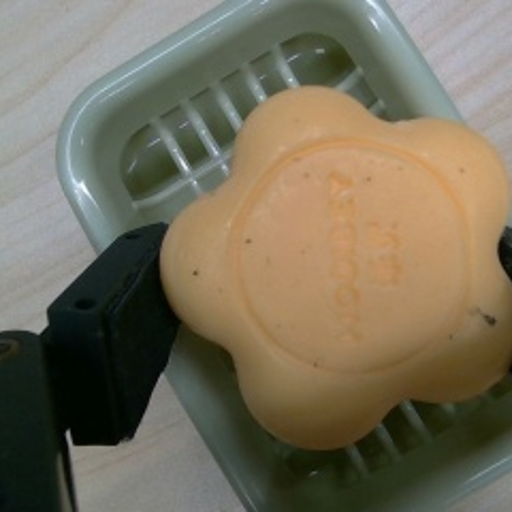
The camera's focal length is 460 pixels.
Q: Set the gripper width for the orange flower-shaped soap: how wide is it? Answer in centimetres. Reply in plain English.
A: The orange flower-shaped soap: about 6 centimetres.
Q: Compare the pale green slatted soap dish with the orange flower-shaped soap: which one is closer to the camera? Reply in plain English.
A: The orange flower-shaped soap is in front.
